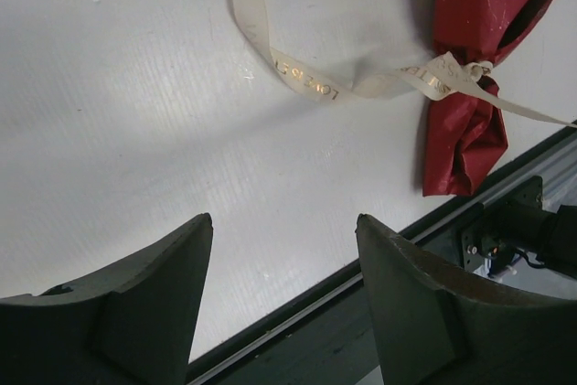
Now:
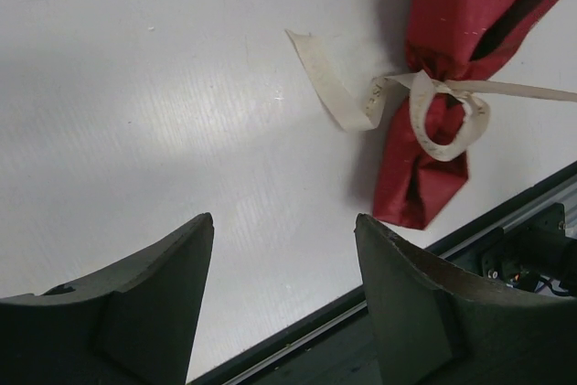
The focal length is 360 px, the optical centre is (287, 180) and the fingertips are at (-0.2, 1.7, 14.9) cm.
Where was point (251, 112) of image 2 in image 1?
[219, 93]
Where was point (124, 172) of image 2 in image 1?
[78, 165]
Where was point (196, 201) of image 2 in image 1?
[161, 193]
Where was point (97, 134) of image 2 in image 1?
[43, 124]
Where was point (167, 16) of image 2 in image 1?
out of view
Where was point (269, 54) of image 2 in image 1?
[236, 28]
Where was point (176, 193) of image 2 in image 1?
[139, 185]
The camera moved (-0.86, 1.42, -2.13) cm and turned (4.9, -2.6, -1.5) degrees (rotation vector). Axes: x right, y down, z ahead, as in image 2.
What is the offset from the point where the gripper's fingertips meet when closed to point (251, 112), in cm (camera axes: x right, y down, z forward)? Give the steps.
Match in image 1: (219, 93)
Lens distortion: small, but the parallax is too slight for a reliable depth
Depth by eye: about 31.6 cm
Right of the camera = (x - centre x) * depth / focal length = (251 - 287) * 31.6 / 360 = -3.2 cm
Down from the camera = (y - centre y) * depth / focal length = (112 - 180) * 31.6 / 360 = -6.0 cm
Offset = (right, down, depth) - fingertips = (-3.2, -6.0, 31.6) - (-0.2, 1.7, 14.9) = (-3.0, -7.7, 16.7) cm
Between the fingers? no
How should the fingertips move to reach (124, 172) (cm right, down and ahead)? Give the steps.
Match in image 1: (78, 165)
Lens distortion: small
With the camera's turn undone = (78, 165) rotated by (-4.9, 2.6, 1.5) degrees = (99, 191)
Parallax in x = 99 - 124 = -25 px
Pixels from centre = 99 - 287 = -188 px
Depth = (focal length * move right - pixels from centre * move ahead) / parallax = (360 * (-0.86) - (-188) * (-2.13)) / (-25) = (-309.6 - 400.44) / (-25) = -710.04 / (-25) = 28.4 cm
Right of the camera = (x - centre x) * depth / focal length = (124 - 287) * 28.4 / 360 = -12.9 cm
Down from the camera = (y - centre y) * depth / focal length = (172 - 180) * 28.4 / 360 = -0.6 cm
Offset = (right, down, depth) - fingertips = (-12.9, -0.6, 28.4) - (-0.2, 1.7, 14.9) = (-12.7, -2.3, 13.5) cm
Between the fingers? no
